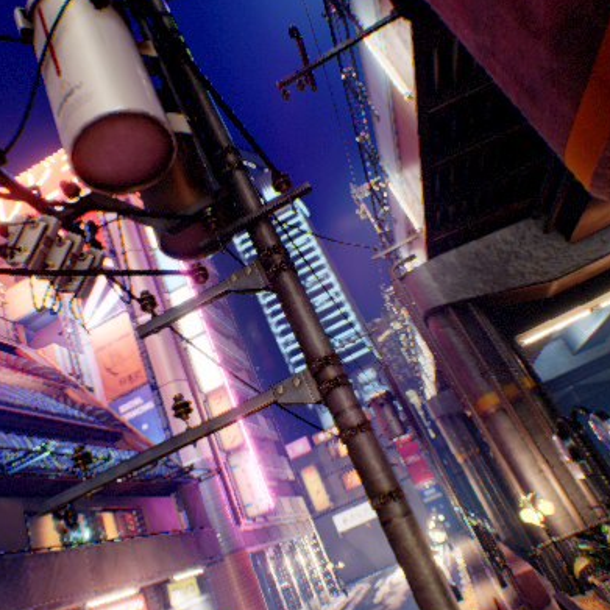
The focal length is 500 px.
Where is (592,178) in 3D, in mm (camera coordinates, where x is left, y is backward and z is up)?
(-2123, -3957, 931)

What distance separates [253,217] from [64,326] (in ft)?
85.9

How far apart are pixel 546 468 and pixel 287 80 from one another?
1115 centimetres

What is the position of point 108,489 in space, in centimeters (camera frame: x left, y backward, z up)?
(642, -1550, -600)

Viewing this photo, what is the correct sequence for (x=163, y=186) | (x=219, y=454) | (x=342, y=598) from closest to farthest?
(x=163, y=186) < (x=219, y=454) < (x=342, y=598)

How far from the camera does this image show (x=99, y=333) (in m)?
27.1

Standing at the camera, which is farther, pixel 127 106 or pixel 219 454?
pixel 219 454

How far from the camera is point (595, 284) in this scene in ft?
50.6

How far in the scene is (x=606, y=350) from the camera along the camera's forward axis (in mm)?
33819

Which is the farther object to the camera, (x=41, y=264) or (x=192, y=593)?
(x=192, y=593)

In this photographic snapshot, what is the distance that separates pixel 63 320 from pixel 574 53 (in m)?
27.8

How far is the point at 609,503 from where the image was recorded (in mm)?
10154

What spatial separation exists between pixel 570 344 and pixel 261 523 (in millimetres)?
22619

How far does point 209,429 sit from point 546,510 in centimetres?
1116

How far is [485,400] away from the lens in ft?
46.4

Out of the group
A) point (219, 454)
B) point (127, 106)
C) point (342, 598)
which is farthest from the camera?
point (342, 598)

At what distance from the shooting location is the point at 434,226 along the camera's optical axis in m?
14.8

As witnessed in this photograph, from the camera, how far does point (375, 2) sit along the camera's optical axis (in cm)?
880

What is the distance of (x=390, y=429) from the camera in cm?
1813

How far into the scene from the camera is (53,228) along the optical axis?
3972mm

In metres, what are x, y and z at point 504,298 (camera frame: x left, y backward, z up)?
(-5.78, -15.13, 0.14)

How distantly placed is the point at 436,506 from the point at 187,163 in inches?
1829
